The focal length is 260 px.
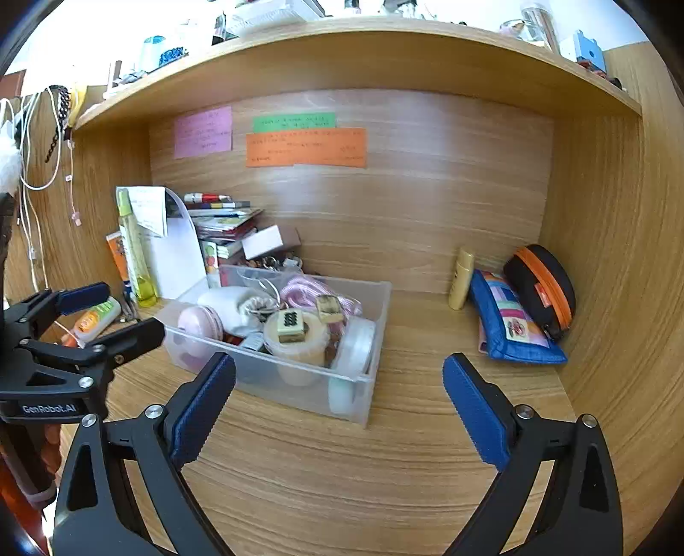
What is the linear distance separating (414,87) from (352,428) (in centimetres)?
44.6

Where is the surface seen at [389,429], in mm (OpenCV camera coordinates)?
(51, 144, 231)

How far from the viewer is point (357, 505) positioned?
6.28 inches

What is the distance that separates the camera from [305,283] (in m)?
0.338

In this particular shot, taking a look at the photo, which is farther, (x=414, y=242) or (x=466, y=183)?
(x=414, y=242)

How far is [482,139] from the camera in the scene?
32.2 centimetres

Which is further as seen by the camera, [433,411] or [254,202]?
[254,202]

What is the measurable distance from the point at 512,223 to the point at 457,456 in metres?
0.368

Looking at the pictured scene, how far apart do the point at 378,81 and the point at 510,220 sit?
1.000ft

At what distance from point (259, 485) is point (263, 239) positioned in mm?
338

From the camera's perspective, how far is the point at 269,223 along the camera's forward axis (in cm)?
46.4

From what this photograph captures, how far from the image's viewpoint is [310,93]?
0.340 meters

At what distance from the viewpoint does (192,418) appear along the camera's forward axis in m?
0.065

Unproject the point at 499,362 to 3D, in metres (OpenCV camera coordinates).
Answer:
(0.223, 0.107, 0.302)

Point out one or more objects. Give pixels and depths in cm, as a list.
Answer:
- small yellow bottle (461, 278): 38.6 cm
- blue pencil pouch (515, 327): 27.1 cm
- orange zipper (553, 282): 25.3 cm

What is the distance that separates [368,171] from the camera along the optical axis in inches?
15.40

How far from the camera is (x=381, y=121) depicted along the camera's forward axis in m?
0.347
